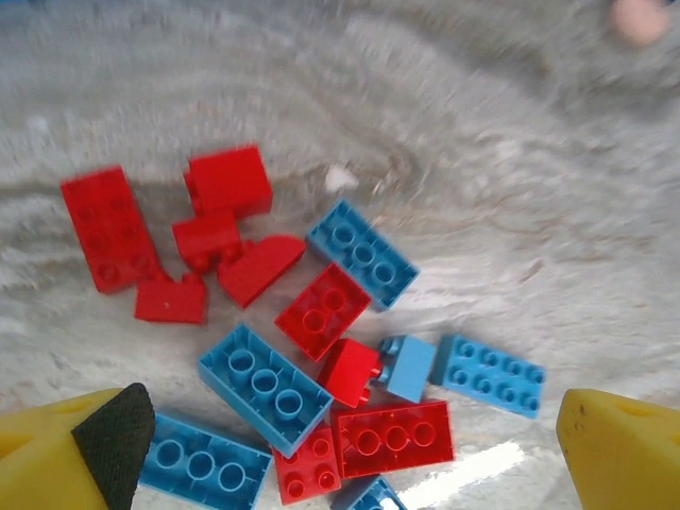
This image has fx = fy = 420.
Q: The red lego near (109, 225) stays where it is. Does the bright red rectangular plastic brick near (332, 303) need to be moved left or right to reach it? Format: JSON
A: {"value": "left"}
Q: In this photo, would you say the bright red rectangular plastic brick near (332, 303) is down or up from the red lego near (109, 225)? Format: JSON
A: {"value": "down"}
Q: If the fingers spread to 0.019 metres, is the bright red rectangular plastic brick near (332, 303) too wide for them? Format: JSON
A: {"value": true}
